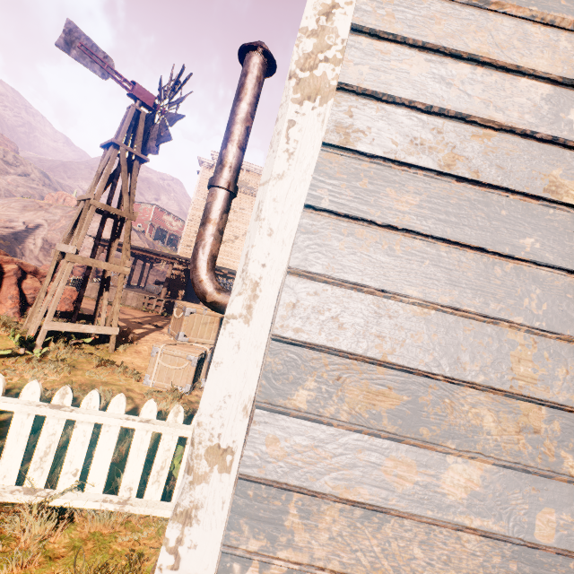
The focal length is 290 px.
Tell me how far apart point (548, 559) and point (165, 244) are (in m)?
56.7

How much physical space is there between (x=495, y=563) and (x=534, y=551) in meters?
0.13

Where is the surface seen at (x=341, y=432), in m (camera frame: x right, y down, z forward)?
(0.17, 0.45, 0.89)

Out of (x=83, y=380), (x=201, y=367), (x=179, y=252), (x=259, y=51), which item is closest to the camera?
(x=259, y=51)

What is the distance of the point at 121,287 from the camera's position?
773cm

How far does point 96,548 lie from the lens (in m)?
2.35

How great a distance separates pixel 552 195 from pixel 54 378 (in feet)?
23.0

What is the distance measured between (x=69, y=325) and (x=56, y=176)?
95067mm

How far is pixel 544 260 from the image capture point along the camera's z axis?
93 cm

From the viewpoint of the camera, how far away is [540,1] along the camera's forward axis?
100 cm

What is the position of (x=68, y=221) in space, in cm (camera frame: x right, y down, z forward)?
(-2424, -722, 3186)

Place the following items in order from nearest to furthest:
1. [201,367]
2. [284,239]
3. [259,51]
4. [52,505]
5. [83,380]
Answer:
[284,239]
[259,51]
[52,505]
[83,380]
[201,367]

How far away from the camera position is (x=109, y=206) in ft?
24.2

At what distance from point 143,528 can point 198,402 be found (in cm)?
320

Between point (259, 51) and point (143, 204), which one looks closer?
point (259, 51)

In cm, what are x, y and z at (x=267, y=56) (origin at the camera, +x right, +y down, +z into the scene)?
(-14, -167, 208)

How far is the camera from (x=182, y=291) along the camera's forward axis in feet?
72.8

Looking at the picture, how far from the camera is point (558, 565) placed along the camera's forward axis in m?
0.88

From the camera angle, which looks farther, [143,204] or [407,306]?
[143,204]

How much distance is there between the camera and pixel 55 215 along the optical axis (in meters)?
31.8

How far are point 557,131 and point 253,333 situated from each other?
47.6 inches

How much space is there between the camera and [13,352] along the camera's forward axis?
6156mm

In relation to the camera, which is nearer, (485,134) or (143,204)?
(485,134)
